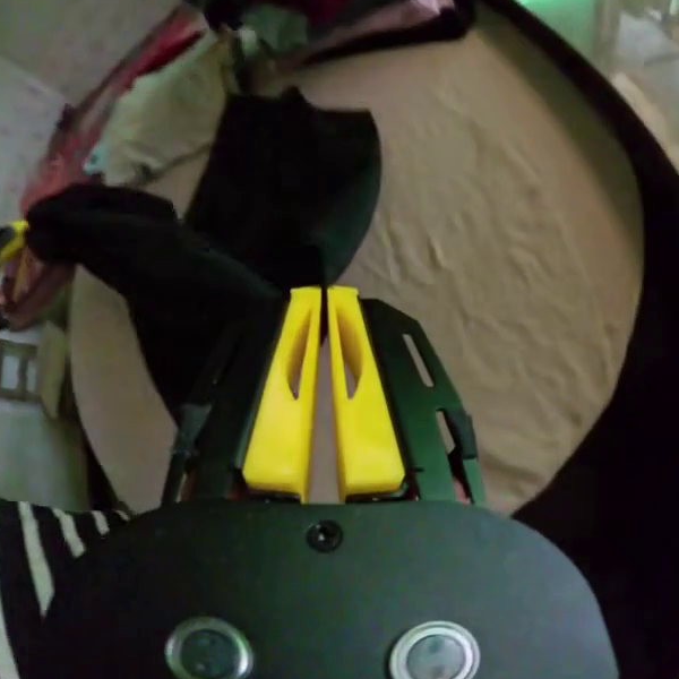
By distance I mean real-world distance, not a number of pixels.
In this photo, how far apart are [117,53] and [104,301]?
244.3 centimetres

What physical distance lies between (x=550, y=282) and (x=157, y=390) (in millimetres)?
539

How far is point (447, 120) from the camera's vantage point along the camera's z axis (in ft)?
0.98

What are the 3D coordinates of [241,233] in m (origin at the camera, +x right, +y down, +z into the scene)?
(-0.130, -0.138, 0.392)

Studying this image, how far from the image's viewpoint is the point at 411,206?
1.010 feet

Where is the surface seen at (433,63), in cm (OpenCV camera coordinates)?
(13.3, -35.8, 30.9)

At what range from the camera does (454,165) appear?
29.1 centimetres

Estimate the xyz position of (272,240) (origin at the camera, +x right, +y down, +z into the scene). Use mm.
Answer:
(-83, -120, 369)

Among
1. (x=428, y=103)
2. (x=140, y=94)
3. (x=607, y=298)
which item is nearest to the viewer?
(x=607, y=298)

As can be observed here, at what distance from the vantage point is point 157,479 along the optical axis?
1.447 ft

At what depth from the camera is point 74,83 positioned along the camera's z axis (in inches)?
57.62

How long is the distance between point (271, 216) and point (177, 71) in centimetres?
45.8

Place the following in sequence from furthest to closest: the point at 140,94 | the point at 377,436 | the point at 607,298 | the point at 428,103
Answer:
1. the point at 140,94
2. the point at 428,103
3. the point at 607,298
4. the point at 377,436

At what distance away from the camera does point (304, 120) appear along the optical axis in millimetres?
371

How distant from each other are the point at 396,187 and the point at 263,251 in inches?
6.99

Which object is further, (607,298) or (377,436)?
(607,298)

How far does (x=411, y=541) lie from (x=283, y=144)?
1.499ft

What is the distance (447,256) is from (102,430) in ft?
2.25

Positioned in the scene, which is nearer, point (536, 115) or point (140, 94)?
point (536, 115)

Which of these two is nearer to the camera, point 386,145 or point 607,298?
point 607,298

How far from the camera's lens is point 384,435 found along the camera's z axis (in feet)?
0.24

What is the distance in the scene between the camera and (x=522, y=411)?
249mm

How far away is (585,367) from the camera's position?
8.98 inches
